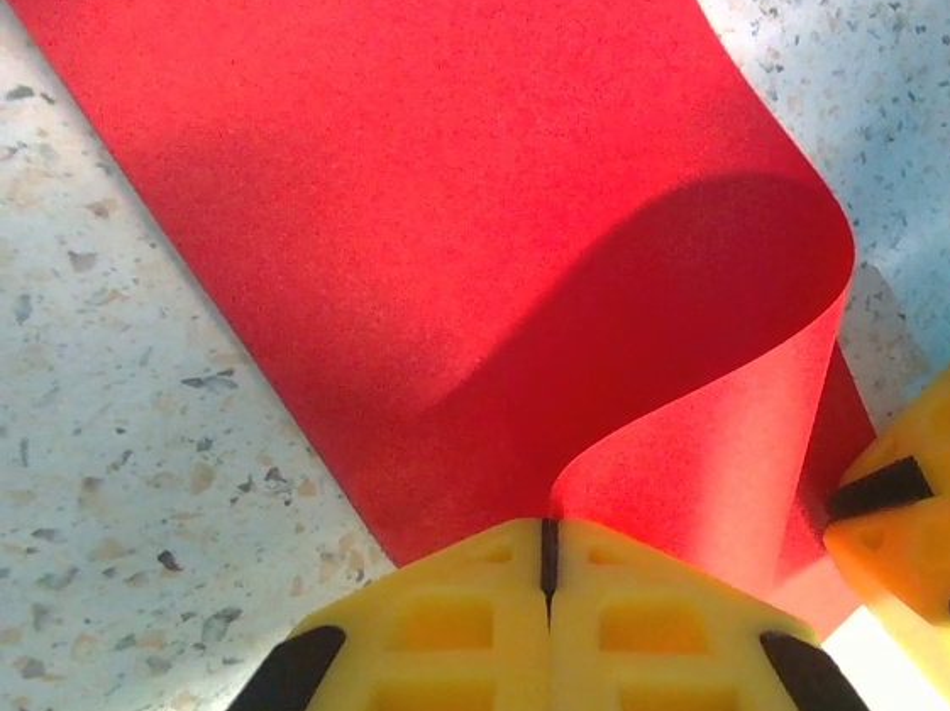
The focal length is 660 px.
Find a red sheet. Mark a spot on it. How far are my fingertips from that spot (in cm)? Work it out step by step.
Where the fingertips would meet: pixel (550, 557), depth ≈ 9.3 cm
Red sheet: pixel (458, 154), depth ≈ 10.3 cm
Forward = object depth - fingertip depth = 10.3 - 9.3 = 1.0 cm
Right of the fingertips ≈ -1.4 cm
Down from the fingertips ≈ -5.9 cm
Distance = sqrt(forward^2 + right^2 + down^2) = sqrt(1.0^2 + (-1.4)^2 + (-5.9)^2) = 6.1 cm
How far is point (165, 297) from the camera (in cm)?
9.0
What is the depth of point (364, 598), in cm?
6.8
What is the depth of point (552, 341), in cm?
11.0
